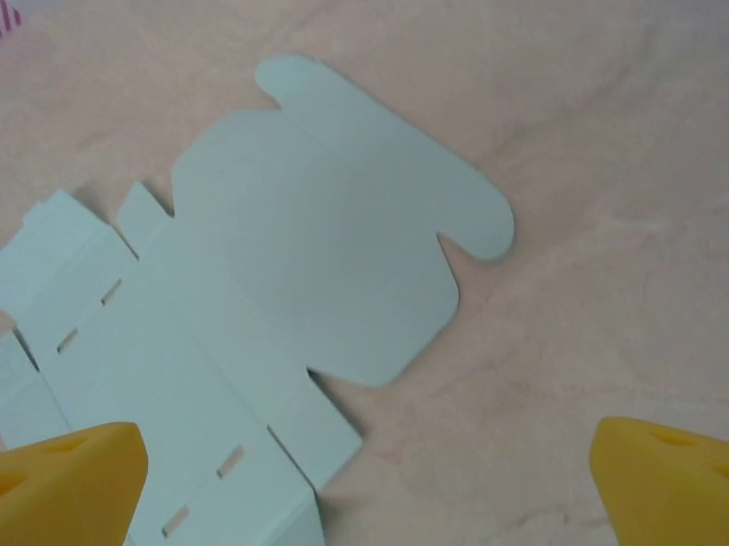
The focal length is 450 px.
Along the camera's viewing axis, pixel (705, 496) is 6 cm out.
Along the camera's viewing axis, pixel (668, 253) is 21 cm out.
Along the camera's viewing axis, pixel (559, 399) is 20 cm out.
